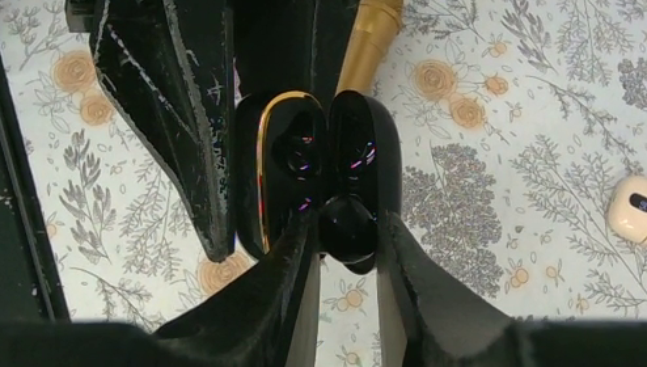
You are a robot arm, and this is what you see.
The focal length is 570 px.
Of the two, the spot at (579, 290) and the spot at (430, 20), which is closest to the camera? the spot at (579, 290)
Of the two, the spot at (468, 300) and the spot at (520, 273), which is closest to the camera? the spot at (468, 300)
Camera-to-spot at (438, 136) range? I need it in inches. 18.5 inches
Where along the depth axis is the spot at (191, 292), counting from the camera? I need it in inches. 17.0 inches
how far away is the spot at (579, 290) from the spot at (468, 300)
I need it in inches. 15.7 inches
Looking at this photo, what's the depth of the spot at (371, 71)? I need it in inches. 18.1 inches
